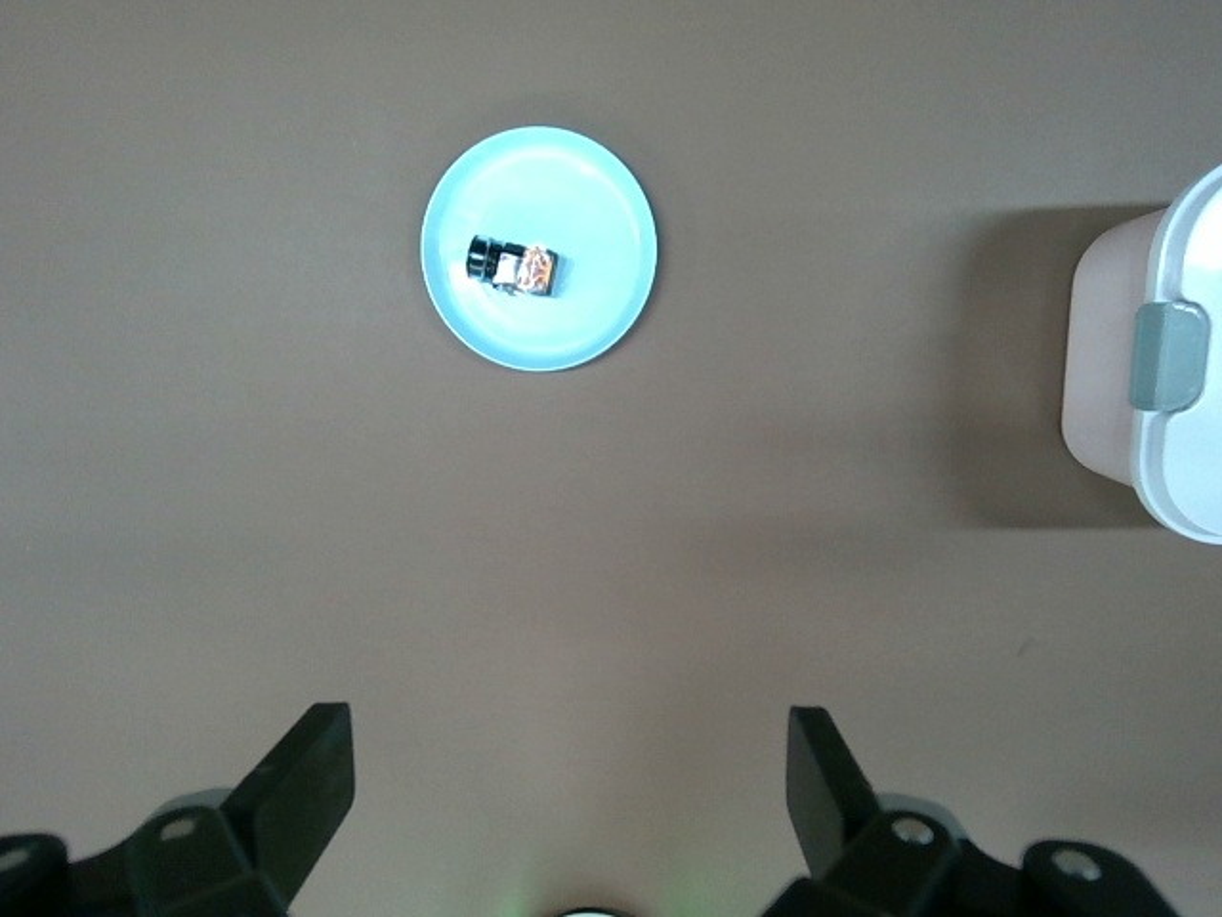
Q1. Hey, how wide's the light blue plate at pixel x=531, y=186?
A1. 18.3 centimeters

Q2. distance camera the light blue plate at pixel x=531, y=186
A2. 57.8 centimeters

